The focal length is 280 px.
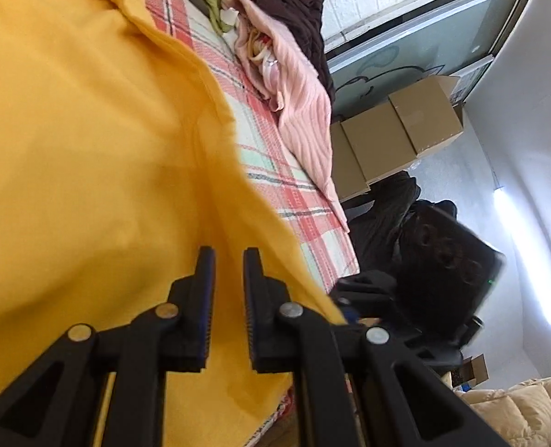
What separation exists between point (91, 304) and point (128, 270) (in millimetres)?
27

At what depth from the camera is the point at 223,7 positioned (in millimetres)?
356

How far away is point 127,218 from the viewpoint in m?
0.13

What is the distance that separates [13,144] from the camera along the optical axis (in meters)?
0.08

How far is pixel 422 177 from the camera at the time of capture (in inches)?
93.93

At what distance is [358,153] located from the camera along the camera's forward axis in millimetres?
1277

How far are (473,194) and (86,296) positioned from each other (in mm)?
2865

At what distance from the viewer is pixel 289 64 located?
0.42m

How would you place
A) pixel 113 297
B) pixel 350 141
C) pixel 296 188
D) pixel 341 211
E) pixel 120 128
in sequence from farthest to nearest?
pixel 350 141 > pixel 341 211 > pixel 296 188 > pixel 120 128 > pixel 113 297

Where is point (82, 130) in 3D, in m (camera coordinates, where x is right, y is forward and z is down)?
(-0.095, 0.113, -0.044)

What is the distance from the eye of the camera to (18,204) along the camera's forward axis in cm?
7.5

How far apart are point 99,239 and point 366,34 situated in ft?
3.23

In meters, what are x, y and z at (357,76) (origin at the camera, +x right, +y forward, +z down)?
(0.350, 1.009, -0.575)

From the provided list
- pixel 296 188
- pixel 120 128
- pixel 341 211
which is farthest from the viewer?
pixel 341 211

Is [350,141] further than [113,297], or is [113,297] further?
[350,141]

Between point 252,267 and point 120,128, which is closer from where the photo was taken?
point 252,267

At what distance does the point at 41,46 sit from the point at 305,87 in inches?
17.58

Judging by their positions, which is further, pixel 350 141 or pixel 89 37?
pixel 350 141

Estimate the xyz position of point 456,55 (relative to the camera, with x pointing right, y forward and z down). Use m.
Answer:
(1.055, 1.131, -0.853)

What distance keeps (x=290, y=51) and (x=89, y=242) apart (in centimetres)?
42.7

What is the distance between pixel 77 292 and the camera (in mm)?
90

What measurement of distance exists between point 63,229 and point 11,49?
101mm

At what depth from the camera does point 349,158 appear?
4.268 ft
